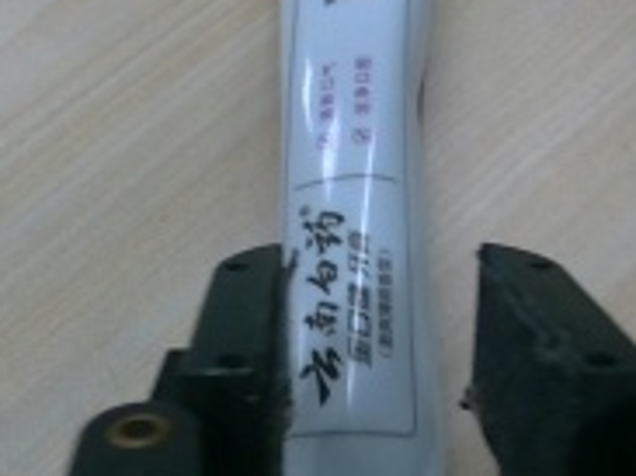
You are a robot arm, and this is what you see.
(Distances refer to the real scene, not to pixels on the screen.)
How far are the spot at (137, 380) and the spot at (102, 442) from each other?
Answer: about 8.7 centimeters
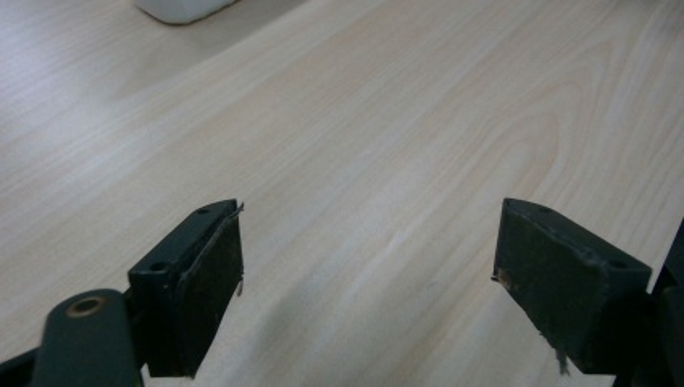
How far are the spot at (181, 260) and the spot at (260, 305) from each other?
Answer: about 6.4 centimeters
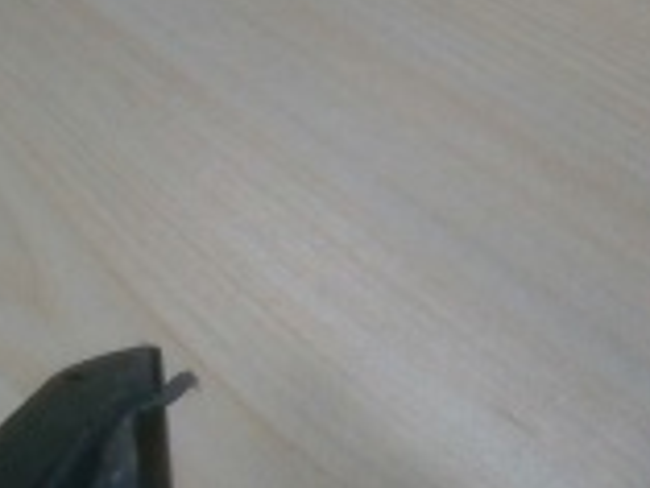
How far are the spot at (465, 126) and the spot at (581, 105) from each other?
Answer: about 2.0 centimeters
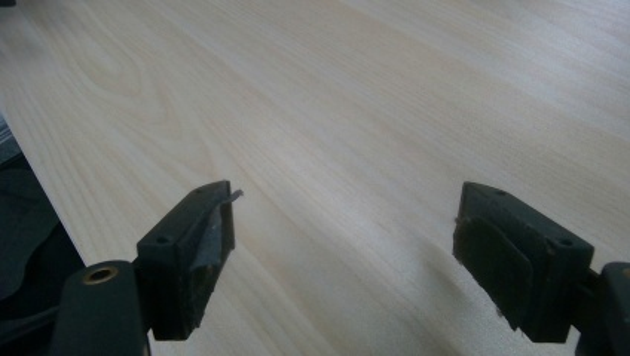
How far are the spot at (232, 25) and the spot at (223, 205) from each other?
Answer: about 15.4 centimeters
